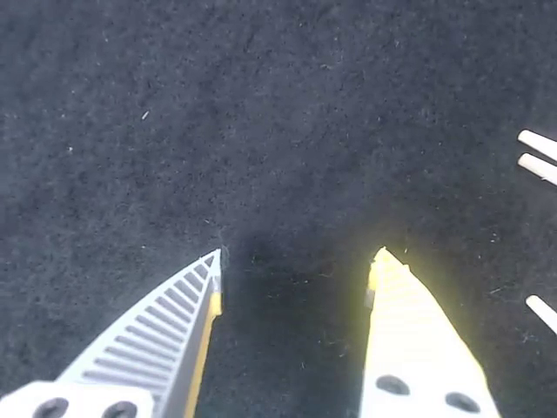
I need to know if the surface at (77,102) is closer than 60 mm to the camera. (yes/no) no
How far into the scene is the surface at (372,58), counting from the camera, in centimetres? about 12.9 cm
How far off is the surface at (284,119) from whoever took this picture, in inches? about 5.1 in
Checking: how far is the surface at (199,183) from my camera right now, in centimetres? about 13.0 cm
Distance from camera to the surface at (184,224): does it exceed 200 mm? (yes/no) no
